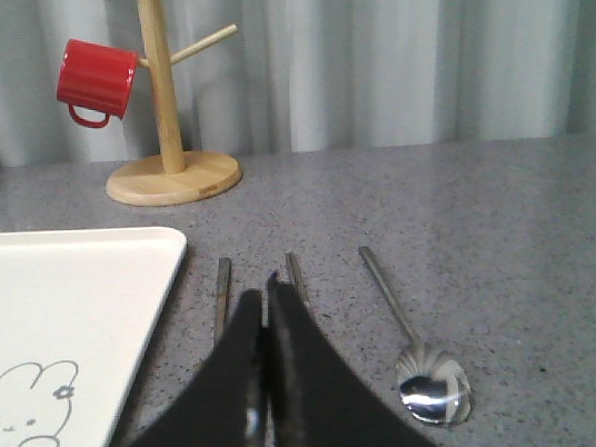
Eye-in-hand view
Q1. Suppose the photo fades out column by column, beginning on the left. Is the tray located at (31, 324) gone before the middle of the picture?
Options: yes | no
A1. yes

Q2. Laying a cloth over one half of the frame, right or left, which half leaves the spoon located at (434, 387) uncovered?
Options: right | left
A2. left

